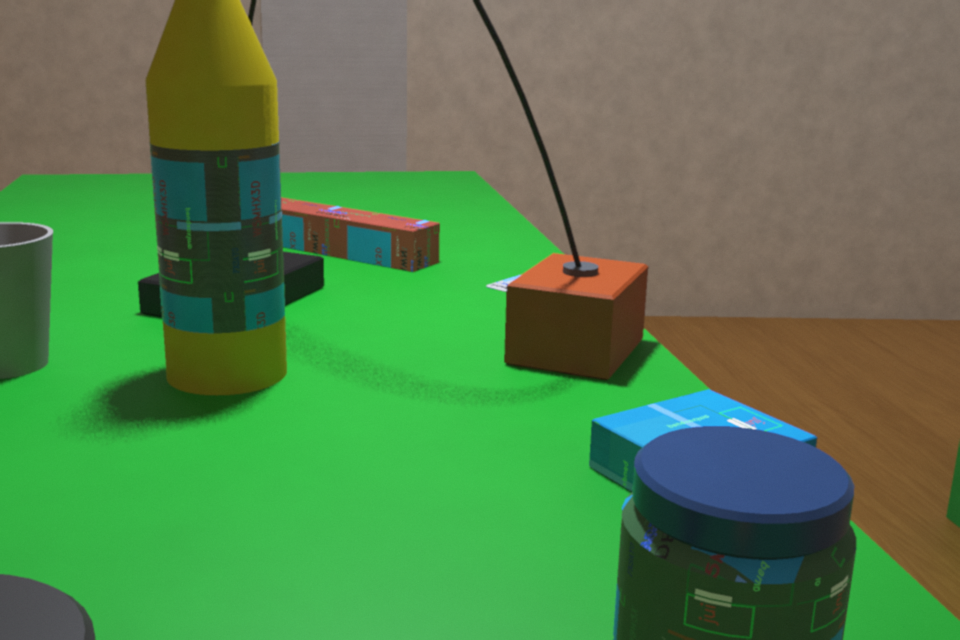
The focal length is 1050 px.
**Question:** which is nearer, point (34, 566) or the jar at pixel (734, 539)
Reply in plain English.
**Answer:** It's the jar at pixel (734, 539).

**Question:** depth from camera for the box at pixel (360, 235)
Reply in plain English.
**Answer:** I'd say 0.950 meters.

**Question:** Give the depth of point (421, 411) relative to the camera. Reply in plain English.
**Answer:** Approximately 0.626 meters.

